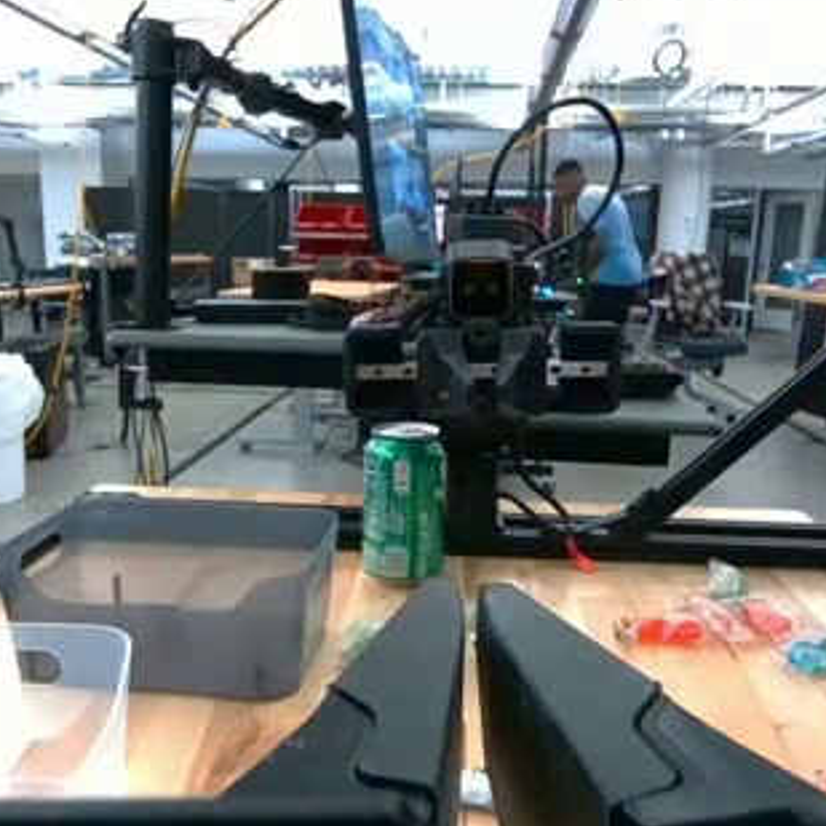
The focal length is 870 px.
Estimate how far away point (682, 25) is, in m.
4.228
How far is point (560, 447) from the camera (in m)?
1.083
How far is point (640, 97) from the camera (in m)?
4.389
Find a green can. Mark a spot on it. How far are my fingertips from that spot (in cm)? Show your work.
Where the fingertips would meet: pixel (473, 619), depth ~ 11.0 cm
Green can: pixel (404, 501), depth ~ 66.6 cm
Ahead = object depth - fingertip depth = 66.6 - 11.0 = 55.6 cm
Right of the fingertips ~ -0.1 cm
Down from the fingertips ~ 0.6 cm
Total distance = sqrt(ahead**2 + right**2 + down**2) = sqrt(55.6**2 + (-0.1)**2 + 0.6**2) = 55.6 cm
